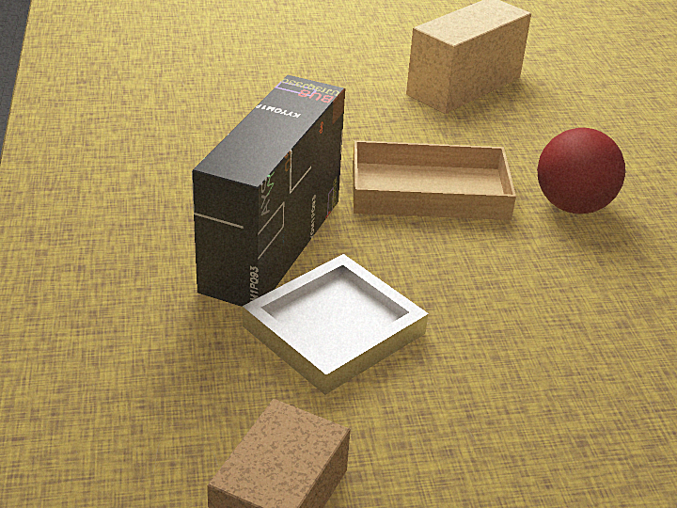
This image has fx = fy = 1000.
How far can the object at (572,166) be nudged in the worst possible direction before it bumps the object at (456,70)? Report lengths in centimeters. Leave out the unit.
13
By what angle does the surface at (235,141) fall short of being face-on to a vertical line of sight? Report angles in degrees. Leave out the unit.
0
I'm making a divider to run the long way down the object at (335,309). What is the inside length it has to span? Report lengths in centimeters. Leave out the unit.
7
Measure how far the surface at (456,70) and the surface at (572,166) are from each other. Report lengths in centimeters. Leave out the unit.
18
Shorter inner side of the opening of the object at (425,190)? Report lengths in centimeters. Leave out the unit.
7
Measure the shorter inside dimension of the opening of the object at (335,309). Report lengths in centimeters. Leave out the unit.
7
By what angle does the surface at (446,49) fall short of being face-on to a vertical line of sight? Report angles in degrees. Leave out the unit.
89
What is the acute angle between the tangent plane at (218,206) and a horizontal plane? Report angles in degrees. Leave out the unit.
90
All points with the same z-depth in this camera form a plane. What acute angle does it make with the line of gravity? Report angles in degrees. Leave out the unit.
37
